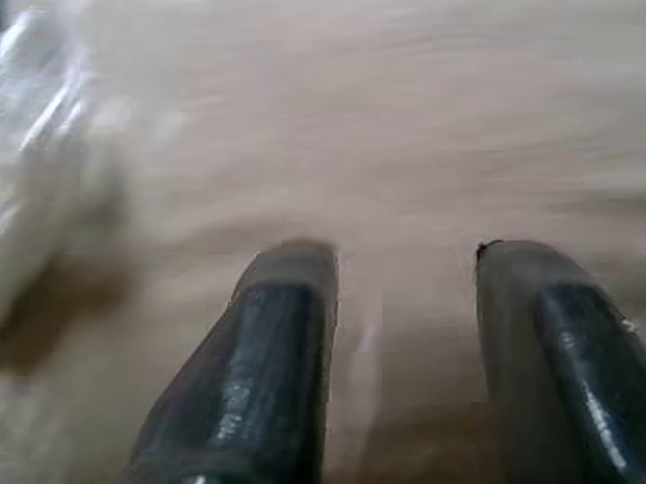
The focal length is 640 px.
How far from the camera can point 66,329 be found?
0.220 meters

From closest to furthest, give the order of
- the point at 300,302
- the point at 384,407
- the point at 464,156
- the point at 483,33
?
the point at 300,302 → the point at 384,407 → the point at 464,156 → the point at 483,33

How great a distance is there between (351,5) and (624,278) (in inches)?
6.78

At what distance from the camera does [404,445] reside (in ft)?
0.725

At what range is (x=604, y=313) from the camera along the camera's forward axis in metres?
0.066

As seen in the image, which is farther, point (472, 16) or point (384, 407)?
point (472, 16)

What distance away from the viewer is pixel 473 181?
0.247 m

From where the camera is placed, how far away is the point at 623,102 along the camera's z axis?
0.267 m

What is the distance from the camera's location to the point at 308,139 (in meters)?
0.254

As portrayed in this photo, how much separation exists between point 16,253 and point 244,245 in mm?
76

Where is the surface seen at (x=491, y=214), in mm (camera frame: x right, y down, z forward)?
(66, -10, 241)

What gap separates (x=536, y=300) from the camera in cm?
6.9

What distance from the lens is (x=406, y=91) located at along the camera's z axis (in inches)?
10.51

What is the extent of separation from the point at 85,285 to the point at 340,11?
164 mm

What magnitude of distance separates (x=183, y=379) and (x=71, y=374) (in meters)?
0.169

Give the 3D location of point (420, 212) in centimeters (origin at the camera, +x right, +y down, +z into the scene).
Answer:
(3.8, -1.1, 24.0)

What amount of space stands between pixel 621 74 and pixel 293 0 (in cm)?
15.6

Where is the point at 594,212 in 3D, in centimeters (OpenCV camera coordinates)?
(10.9, -1.1, 24.3)

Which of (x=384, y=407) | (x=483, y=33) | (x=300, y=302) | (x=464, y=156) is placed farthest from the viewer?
(x=483, y=33)

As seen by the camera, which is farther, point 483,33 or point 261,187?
point 483,33

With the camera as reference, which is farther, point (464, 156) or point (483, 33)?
point (483, 33)

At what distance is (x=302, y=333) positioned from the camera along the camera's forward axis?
6.6cm

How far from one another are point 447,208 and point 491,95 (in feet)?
0.205
